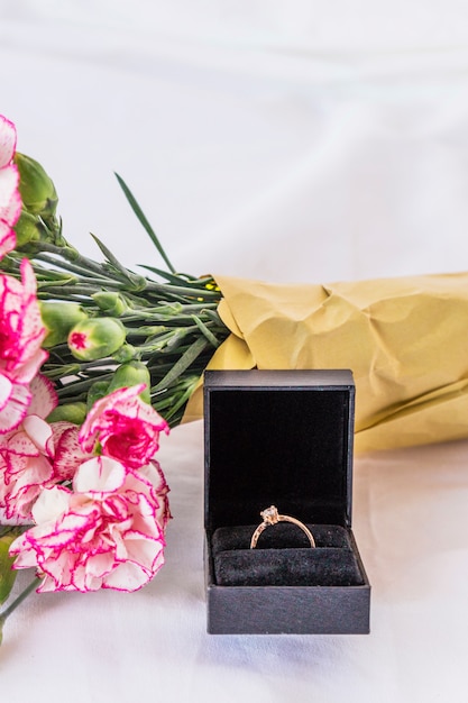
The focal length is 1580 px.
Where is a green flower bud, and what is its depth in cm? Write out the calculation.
Location: (36, 186)
Endpoints: (18, 152), (49, 217)
Apparent size = sqrt((49 - 18)**2 + (217 - 152)**2) = 72 px
Physical size ~ 2.4 cm
Distance = focal length * physical size / apparent size = 1580 * 2.4 / 72 = 52.7 cm
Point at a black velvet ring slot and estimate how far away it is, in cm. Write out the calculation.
Location: (285, 557)
Endpoints: (213, 555), (356, 559)
Apparent size = sqrt((356 - 213)**2 + (559 - 555)**2) = 143 px
Physical size ~ 4.8 cm
Distance = focal length * physical size / apparent size = 1580 * 4.8 / 143 = 53.0 cm
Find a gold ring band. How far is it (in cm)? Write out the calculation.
Location: (275, 519)
Endpoints: (259, 525), (311, 532)
Apparent size = sqrt((311 - 259)**2 + (532 - 525)**2) = 52 px
Physical size ~ 1.9 cm
Distance = focal length * physical size / apparent size = 1580 * 1.9 / 52 = 57.7 cm
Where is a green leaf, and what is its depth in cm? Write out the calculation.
Location: (144, 221)
Endpoints: (116, 173), (174, 272)
Apparent size = sqrt((174 - 116)**2 + (272 - 173)**2) = 115 px
Physical size ~ 4.5 cm
Distance = focal length * physical size / apparent size = 1580 * 4.5 / 115 = 61.8 cm
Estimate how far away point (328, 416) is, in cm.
57.5
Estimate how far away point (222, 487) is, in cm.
58.3
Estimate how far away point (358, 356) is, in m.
0.619
